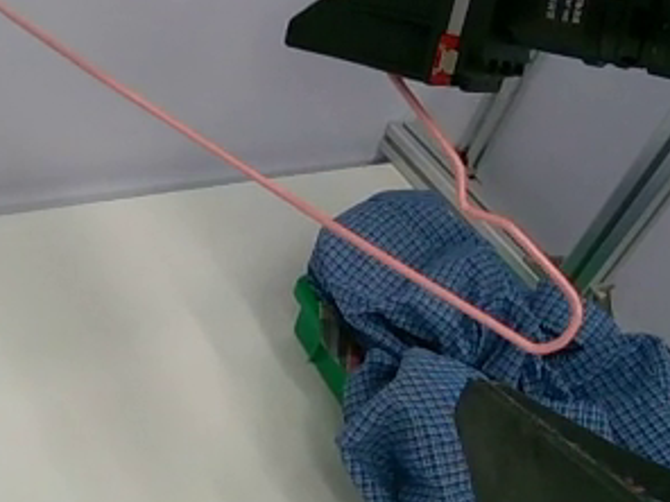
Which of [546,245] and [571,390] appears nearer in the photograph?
[571,390]

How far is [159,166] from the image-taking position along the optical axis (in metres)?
0.95

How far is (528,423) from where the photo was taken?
0.12m

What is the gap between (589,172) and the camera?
1072 mm

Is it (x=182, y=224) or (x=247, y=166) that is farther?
(x=247, y=166)

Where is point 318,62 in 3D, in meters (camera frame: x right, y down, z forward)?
(-0.021, -0.202, 0.962)

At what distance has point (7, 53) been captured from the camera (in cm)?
74.6

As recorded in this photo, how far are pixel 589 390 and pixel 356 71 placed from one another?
1.530 feet

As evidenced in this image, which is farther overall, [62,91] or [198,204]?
[198,204]

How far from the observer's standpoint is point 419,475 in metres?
0.62

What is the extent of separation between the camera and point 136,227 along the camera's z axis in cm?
88.6

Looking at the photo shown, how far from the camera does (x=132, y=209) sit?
0.90 metres

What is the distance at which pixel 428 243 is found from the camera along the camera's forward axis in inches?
31.45

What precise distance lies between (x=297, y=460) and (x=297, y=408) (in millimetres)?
56

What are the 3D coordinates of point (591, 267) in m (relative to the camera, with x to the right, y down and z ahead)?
(0.254, 0.018, 0.920)

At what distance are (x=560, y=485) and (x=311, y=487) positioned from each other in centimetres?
64.0

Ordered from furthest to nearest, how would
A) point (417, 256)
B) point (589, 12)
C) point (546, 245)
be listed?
1. point (546, 245)
2. point (417, 256)
3. point (589, 12)

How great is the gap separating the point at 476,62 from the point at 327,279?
1.316 feet

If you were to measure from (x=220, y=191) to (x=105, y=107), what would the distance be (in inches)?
6.81

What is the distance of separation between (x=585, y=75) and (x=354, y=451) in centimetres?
61.0

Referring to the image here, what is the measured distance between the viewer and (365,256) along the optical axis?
748 mm

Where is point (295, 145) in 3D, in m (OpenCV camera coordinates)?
(-0.049, -0.122, 1.040)

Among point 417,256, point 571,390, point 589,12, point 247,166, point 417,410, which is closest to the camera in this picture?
point 589,12
